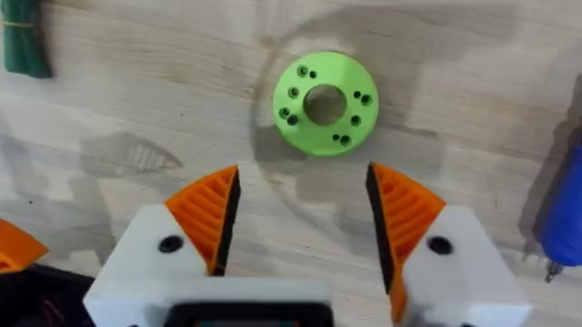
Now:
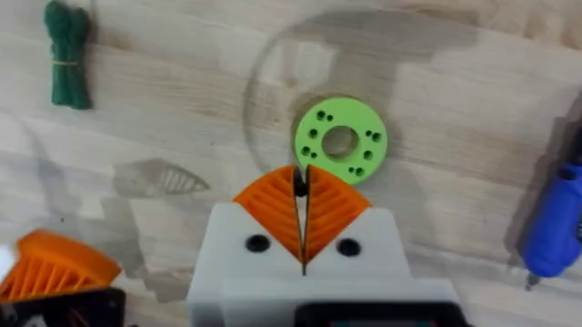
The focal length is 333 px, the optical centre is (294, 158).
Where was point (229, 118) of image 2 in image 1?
[200, 85]
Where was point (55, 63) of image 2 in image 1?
[6, 24]
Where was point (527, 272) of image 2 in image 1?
[547, 261]
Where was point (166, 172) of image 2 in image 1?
[135, 148]
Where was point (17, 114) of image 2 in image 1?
out of view
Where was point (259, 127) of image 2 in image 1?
[233, 94]
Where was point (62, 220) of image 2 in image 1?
[30, 202]
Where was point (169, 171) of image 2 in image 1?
[138, 147]
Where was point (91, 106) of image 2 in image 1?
[52, 75]
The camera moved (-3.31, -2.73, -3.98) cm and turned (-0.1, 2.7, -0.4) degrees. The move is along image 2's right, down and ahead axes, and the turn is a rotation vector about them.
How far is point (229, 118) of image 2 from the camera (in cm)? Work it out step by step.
Same point in image 1: (200, 85)
Lens distortion: small
Without the rotation = (200, 85) rotated by (0.1, -2.7, 0.4) degrees = (183, 83)
Shift in x = 183 - 229 = -46 px
Pixels from centre = 183 - 294 = -111 px
Depth = (focal length · move right - pixels from centre · move ahead) / shift = (333 · (-3.31) - (-111) · (-3.98)) / (-46) = (-1102.23 - 441.78) / (-46) = -1544.01 / (-46) = 33.6 cm
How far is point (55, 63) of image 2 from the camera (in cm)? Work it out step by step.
Same point in image 1: (6, 24)
Lens distortion: small
Without the rotation = (6, 24) rotated by (0.1, -2.7, 0.4) degrees = (-22, 15)
Shift in x = -22 - 55 = -77 px
Pixels from centre = -22 - 294 = -316 px
Depth = (focal length · move right - pixels from centre · move ahead) / shift = (333 · (-3.31) - (-316) · (-3.98)) / (-77) = (-1102.23 - 1257.68) / (-77) = -2359.91 / (-77) = 30.6 cm
